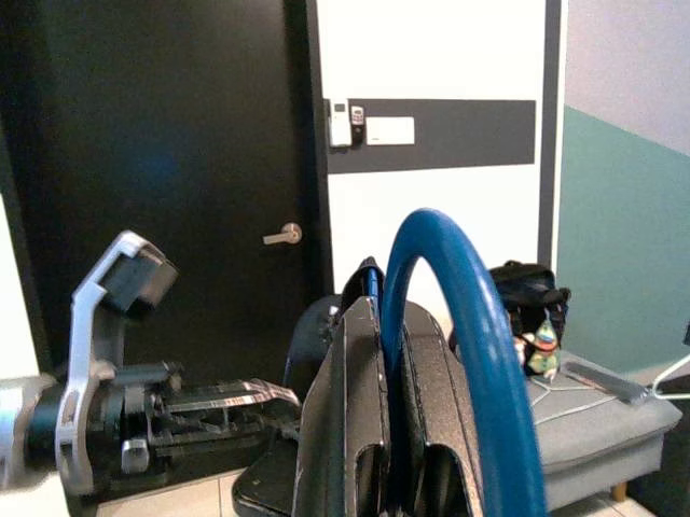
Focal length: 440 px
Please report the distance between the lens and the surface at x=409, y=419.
About 7 centimetres.

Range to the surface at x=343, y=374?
It's about 7 centimetres away.

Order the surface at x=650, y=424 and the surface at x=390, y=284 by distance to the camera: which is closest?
The surface at x=390, y=284 is nearer.

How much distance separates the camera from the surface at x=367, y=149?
About 127 centimetres.

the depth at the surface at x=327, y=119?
123 centimetres.

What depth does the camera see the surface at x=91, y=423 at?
Around 23 centimetres.

